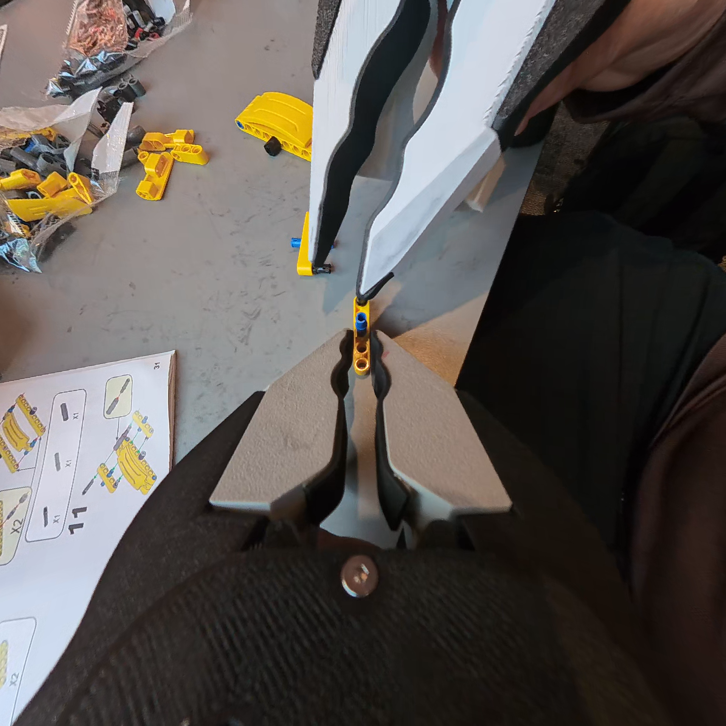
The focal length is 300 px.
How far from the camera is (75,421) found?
15.8 cm

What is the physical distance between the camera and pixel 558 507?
6.4cm

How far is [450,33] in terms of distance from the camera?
0.086m

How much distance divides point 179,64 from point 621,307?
0.378m

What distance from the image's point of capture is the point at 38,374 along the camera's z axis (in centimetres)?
17.0

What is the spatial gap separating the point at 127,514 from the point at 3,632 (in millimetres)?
59

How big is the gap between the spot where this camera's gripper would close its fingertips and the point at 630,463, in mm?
209

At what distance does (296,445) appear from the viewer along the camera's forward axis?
0.254 ft

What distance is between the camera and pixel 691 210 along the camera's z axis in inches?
19.98

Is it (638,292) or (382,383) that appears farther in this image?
(638,292)

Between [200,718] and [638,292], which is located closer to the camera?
[200,718]

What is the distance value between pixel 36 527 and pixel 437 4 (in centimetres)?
27.4

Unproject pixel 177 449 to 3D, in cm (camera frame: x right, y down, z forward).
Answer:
(-9.1, 4.3, 14.9)

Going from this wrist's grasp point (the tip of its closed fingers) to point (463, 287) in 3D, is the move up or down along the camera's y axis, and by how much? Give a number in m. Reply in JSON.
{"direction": "up", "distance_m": 0.024}

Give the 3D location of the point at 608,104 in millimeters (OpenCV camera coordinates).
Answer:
(129, -136, 160)

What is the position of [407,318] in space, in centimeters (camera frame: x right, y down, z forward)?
(2.2, -2.3, 15.5)

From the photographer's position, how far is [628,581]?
19.1cm

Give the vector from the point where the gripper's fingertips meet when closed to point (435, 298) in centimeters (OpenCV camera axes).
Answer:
(3.8, -1.8, 0.4)

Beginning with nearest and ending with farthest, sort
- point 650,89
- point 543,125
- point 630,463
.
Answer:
point 650,89 < point 543,125 < point 630,463

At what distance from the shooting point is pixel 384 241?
107mm

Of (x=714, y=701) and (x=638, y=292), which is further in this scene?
(x=638, y=292)

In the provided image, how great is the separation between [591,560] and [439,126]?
0.114m

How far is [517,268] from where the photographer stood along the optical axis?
241 millimetres

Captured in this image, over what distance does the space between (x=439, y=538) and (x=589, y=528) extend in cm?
3.1

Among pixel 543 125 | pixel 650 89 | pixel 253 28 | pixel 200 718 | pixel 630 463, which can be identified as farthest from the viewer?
pixel 253 28

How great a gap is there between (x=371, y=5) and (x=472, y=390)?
0.718 ft

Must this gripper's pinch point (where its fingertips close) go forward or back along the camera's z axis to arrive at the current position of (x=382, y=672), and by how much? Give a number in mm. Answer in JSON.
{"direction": "back", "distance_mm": 112}
